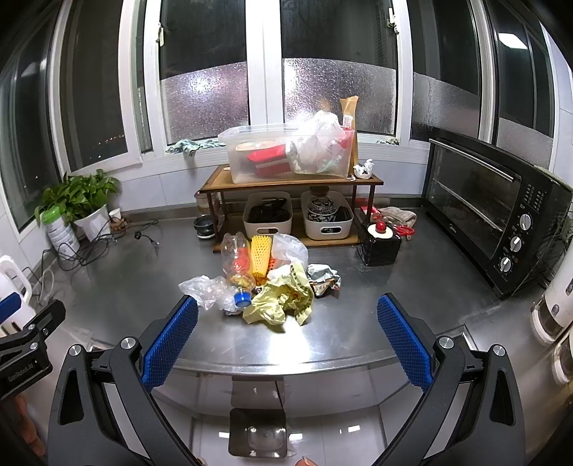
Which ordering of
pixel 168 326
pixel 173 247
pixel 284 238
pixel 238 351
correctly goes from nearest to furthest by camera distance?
pixel 168 326, pixel 238 351, pixel 284 238, pixel 173 247

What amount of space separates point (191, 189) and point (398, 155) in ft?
2.573

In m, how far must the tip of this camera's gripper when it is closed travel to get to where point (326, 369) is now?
0.285

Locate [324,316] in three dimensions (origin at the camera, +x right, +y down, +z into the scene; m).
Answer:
(0.079, 0.164, 0.422)

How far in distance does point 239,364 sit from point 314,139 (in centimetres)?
49.4

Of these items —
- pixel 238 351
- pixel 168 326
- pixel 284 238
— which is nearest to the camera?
pixel 168 326

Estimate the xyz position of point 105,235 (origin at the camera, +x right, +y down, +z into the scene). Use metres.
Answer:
(-0.765, -0.001, 0.701)

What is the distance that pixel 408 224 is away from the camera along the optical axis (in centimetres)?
66.5

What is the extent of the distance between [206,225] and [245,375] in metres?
0.455

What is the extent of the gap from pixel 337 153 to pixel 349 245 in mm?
262

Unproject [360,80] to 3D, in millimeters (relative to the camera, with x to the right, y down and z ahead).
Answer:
(260, -540, 594)

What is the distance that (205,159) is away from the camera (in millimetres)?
694

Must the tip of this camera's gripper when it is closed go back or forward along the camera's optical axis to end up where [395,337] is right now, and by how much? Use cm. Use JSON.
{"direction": "back", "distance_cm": 4.3}

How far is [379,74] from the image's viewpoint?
0.577 m

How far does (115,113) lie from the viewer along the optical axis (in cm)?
54.4

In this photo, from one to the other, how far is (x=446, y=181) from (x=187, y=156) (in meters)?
0.930

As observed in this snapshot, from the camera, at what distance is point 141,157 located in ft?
2.162

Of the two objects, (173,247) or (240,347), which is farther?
(173,247)

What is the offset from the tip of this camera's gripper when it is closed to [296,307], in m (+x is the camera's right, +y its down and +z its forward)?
(0.019, 0.099, 0.275)

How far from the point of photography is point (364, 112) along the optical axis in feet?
2.176

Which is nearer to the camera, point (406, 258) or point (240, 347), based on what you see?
point (240, 347)

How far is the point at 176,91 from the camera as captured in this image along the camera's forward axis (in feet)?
1.902

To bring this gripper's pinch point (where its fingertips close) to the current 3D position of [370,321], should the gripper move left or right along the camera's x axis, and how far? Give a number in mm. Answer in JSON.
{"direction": "right", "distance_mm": 171}

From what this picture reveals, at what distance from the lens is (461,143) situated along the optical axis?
47.9 cm

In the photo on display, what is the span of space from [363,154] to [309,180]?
32.3 centimetres

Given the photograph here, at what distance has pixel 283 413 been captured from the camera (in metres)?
0.568

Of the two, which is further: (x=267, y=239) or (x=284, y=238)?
(x=267, y=239)
